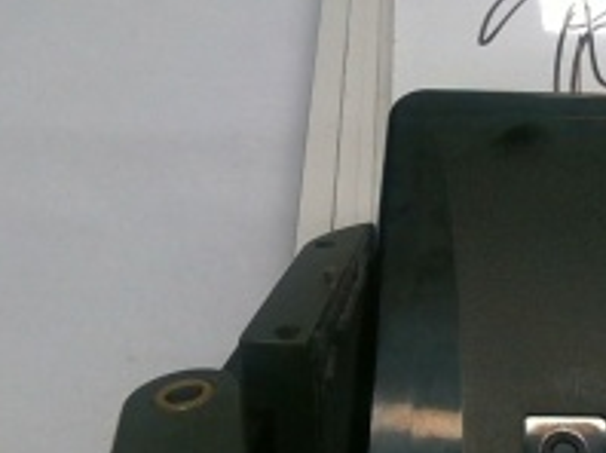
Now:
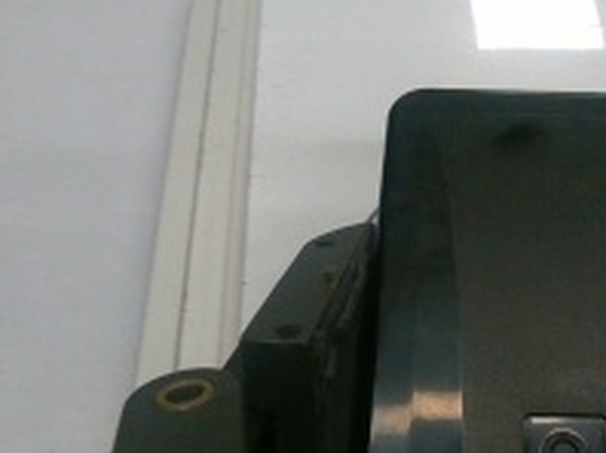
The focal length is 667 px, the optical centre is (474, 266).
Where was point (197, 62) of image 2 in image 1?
out of view
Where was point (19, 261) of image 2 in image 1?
[201, 38]
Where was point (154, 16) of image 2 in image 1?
out of view
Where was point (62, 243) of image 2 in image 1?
[235, 26]
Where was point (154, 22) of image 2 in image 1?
out of view
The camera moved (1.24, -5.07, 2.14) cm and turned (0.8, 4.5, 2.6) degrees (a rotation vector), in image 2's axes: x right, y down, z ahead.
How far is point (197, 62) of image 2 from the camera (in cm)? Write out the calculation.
In image 1: out of view, so can't triangulate
Depth by eye ≈ 15.7 cm
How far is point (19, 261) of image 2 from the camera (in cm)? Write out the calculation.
In image 1: (201, 38)
Lens distortion: small
With the camera's turn undone = (201, 38) rotated by (-0.8, -4.5, -2.6) degrees = (129, 54)
Shift in y = 54 - 261 = -207 px
Pixels from centre = 54 - 266 = -212 px
Depth = (focal length · move down - pixels from centre · move ahead) / shift = (667 · (-5.07) - (-212) · 2.14) / (-207) = (-3381.69 - (-453.68)) / (-207) = -2928.01 / (-207) = 14.1 cm
